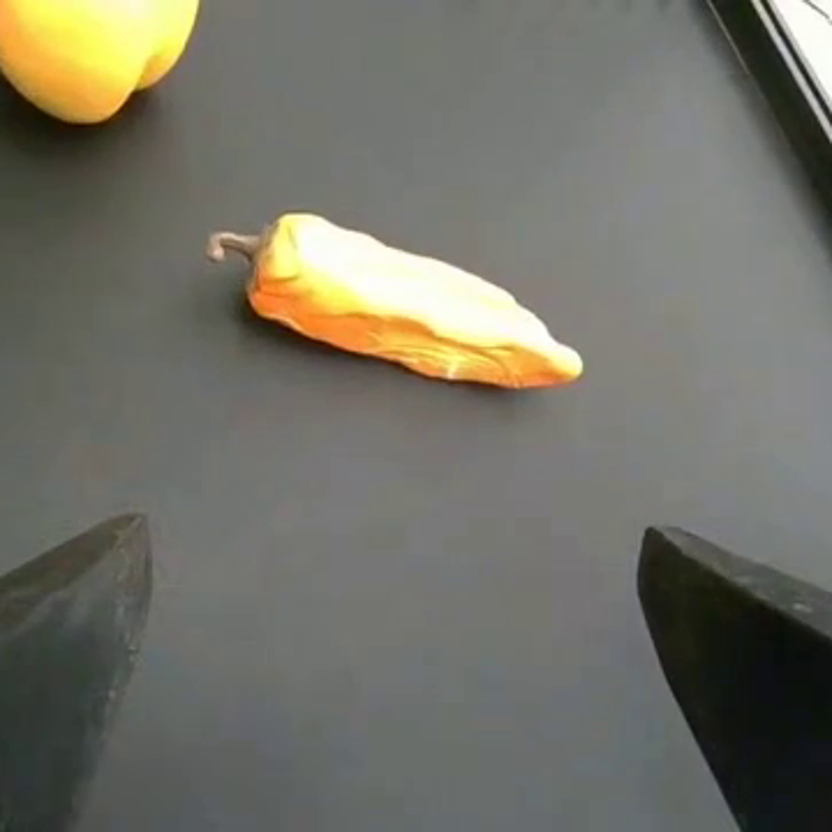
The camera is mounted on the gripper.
(1) How wide is the pepper at (x=373, y=299) from the gripper's point of view? Tell me briefly.
Solution: About 3.8 centimeters across.
(2) Give the true size of the pepper at (x=373, y=299) along its longest axis. Tell me briefly.
Solution: close to 13.9 centimeters
